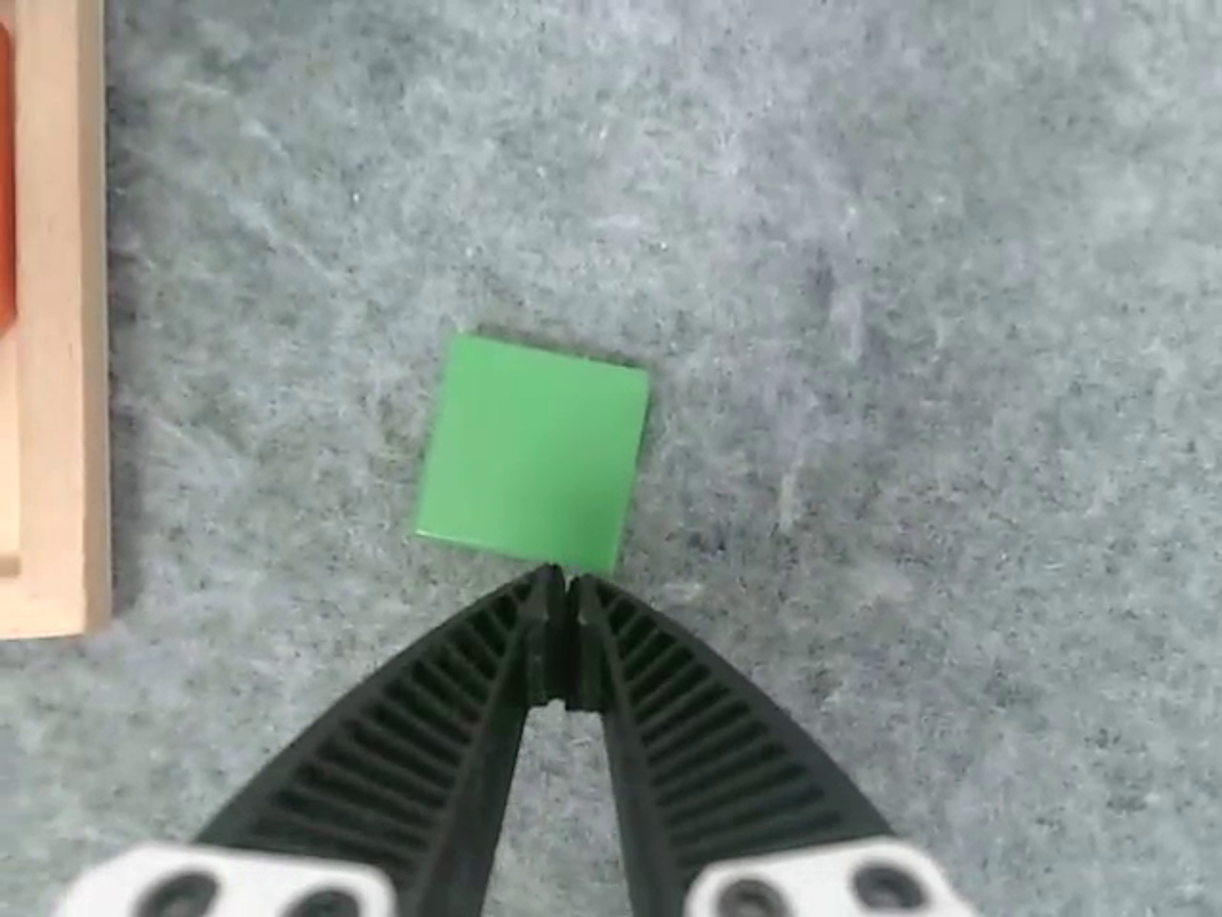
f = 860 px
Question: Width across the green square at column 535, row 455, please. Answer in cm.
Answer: Close to 3.6 cm.

